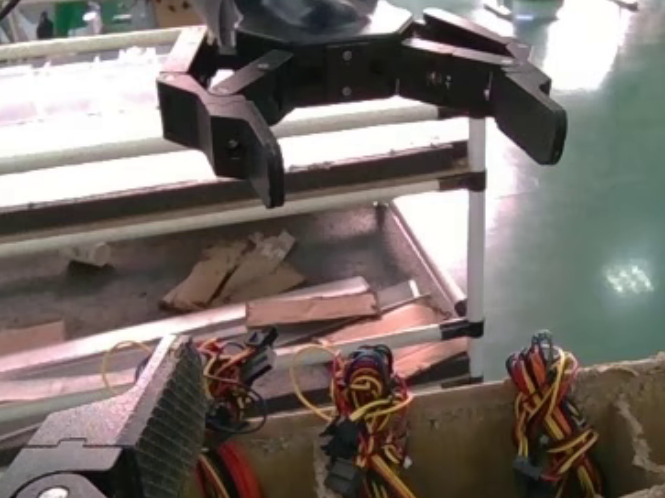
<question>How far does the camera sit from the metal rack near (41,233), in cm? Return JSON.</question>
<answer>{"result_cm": 112.1}</answer>
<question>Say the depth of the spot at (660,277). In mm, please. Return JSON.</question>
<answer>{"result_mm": 2411}</answer>
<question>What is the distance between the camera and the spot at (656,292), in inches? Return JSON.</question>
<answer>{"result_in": 91.6}</answer>
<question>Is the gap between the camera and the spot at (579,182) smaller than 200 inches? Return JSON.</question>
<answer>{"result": true}</answer>
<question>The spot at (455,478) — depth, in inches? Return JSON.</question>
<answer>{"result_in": 19.0}</answer>
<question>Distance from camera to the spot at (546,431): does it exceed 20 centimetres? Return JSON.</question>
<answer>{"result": true}</answer>
